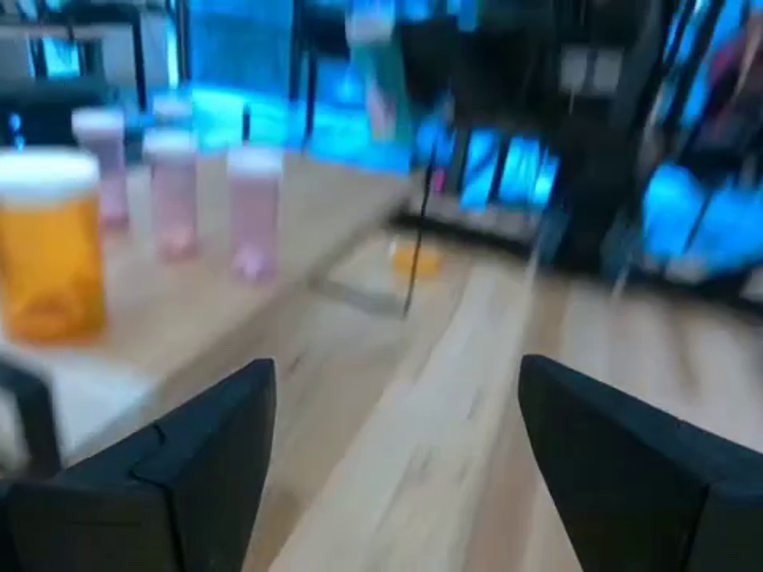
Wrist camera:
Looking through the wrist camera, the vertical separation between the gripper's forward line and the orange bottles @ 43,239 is 0.4 inches up.
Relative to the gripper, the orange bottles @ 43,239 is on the left.
